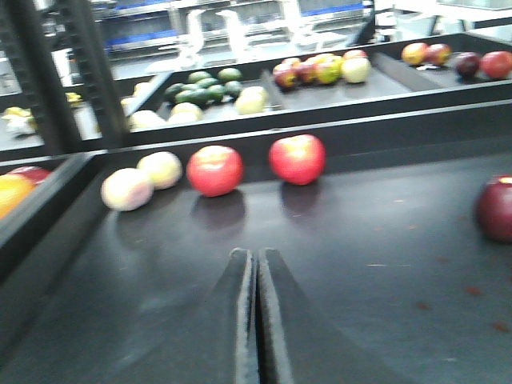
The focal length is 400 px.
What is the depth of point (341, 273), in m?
0.513
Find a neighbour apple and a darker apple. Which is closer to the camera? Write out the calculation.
Neighbour apple: pixel (215, 170), depth ≈ 70.8 cm
Darker apple: pixel (498, 210), depth ≈ 49.7 cm
Comparison: 49.7 < 70.8
Closer: darker apple
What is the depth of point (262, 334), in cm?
10.5
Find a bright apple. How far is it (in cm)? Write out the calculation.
Location: (296, 158)
Endpoints: (269, 160), (325, 160)
Size in pixels = 325 - 269 = 56 px
Actual size ≈ 10.4 cm
Distance = focal length × actual size / size in pixels = 400 × 10.4 / 56 = 74.3 cm
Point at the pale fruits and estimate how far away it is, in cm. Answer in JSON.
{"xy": [127, 188], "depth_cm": 71.3}
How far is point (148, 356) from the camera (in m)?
0.065
